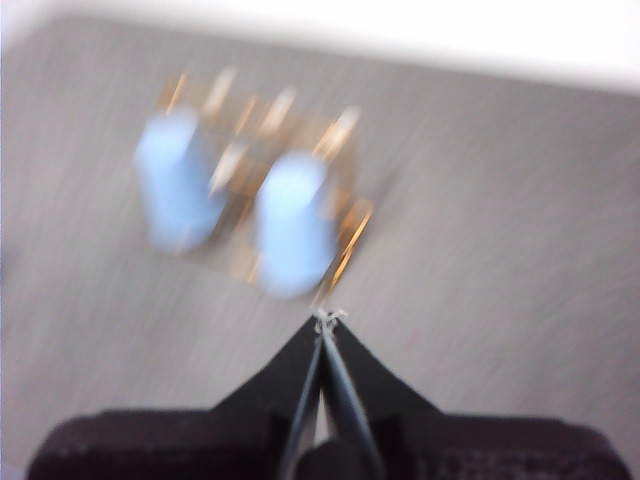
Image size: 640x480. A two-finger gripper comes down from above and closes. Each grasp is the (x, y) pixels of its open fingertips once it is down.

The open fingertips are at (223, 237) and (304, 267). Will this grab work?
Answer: No

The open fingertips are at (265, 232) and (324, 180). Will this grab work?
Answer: No

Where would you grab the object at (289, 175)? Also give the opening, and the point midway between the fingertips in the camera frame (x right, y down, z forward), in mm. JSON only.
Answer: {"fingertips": [[252, 206], [339, 203]], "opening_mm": 90, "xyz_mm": [-33, -34, 461]}

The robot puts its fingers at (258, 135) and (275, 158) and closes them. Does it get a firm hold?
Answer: Yes

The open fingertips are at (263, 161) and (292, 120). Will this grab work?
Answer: Yes

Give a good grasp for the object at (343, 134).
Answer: [[273, 166], [301, 128]]

